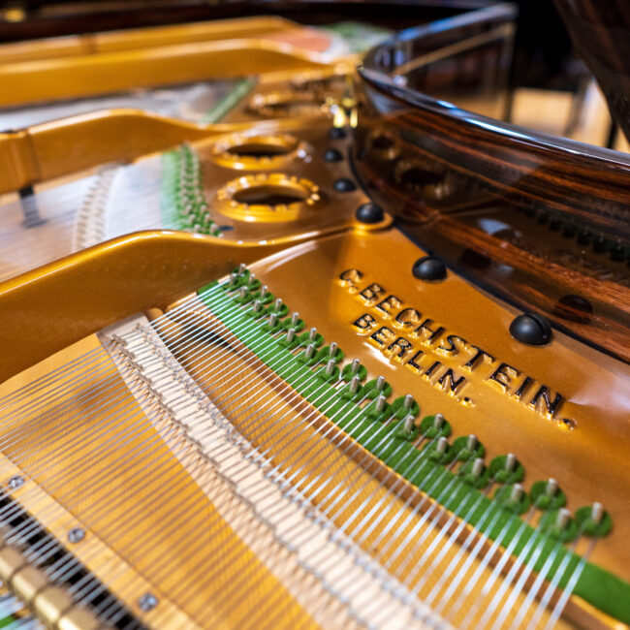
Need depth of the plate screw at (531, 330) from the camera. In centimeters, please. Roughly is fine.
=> 57
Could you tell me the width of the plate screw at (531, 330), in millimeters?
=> 25
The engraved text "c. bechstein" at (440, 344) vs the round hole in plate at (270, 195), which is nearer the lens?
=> engraved text "c. bechstein"
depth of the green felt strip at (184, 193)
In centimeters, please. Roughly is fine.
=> 76
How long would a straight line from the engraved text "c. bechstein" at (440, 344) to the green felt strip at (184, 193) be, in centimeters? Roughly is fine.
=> 28
